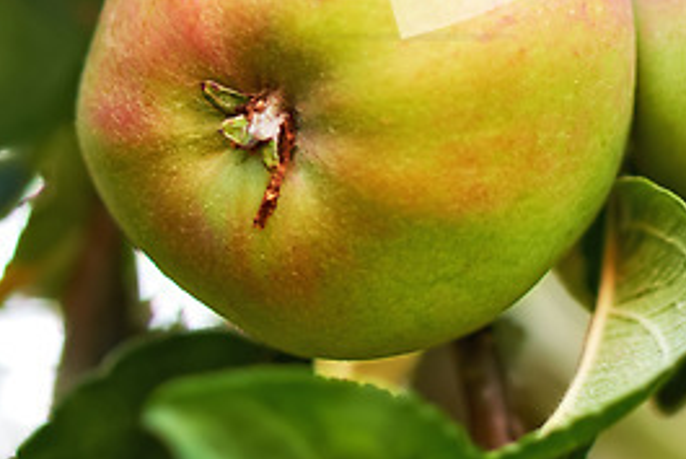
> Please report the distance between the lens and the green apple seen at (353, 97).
0.30 meters.
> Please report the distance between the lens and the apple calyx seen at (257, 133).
0.30 meters.
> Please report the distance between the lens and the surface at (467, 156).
0.31 meters.
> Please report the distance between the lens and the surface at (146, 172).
0.31 meters.
